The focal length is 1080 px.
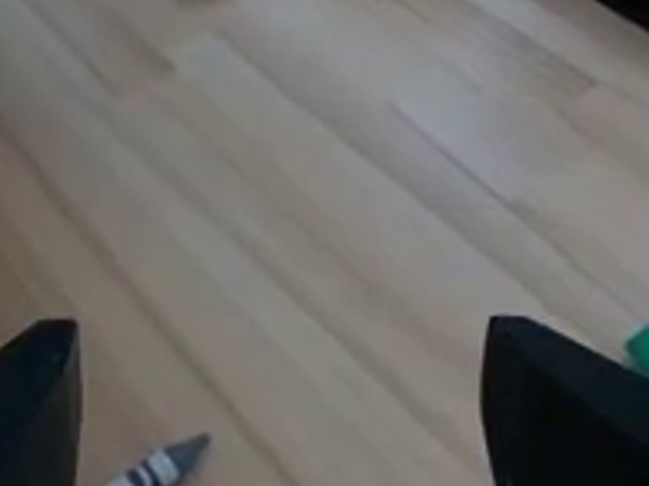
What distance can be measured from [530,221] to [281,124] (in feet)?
0.281

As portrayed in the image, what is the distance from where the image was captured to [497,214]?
343 mm

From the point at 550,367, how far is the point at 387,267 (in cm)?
22.8

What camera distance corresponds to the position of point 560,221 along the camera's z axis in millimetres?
343

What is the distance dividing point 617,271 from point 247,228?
10.9 cm

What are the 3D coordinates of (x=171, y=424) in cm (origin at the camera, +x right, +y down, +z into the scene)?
(-4.0, 4.6, 27.9)

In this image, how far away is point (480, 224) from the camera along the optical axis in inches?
13.34

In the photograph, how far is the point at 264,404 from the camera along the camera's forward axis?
28.6 cm

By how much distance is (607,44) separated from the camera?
0.407 metres

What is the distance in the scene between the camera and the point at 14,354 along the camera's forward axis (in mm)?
92

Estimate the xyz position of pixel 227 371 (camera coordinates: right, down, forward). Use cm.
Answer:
(-2.7, 3.4, 29.2)

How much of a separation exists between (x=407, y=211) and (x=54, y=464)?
25.7 centimetres

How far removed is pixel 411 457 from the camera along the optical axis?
28.0cm

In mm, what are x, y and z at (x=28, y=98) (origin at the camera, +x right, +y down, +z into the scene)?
(-102, -49, 358)

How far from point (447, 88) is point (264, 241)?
0.098 m

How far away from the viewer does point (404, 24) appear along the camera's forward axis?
0.405m

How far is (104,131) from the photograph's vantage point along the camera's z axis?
0.350 metres

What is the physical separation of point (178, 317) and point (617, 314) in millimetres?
124
